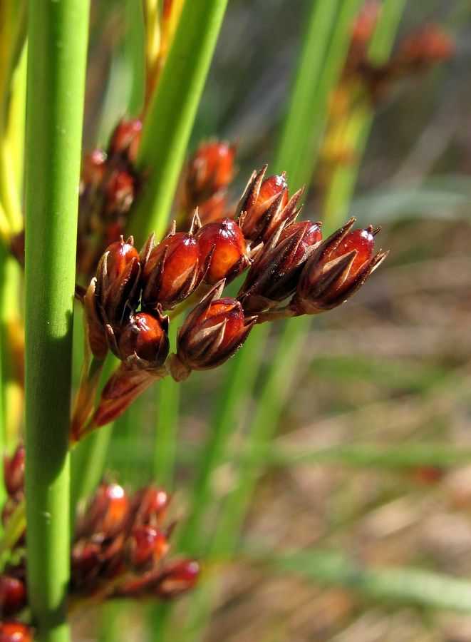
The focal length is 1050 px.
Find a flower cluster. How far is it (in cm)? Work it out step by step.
Pixel: (202, 283)
Endpoints: (74, 418), (352, 219)
Size in pixels = √((352 − 74)² + (418 − 219)²) = 342 px
Physical size ≈ 1.5 cm
Depth = focal length × physical size / size in pixels = 1050 × 1.5 / 342 = 4.6 cm
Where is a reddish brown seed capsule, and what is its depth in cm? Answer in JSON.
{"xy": [336, 269], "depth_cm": 4.6}
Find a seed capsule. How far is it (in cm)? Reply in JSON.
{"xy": [210, 334], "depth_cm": 4.5}
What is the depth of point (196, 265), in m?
0.04
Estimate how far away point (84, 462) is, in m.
0.07
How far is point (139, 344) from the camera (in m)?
0.04
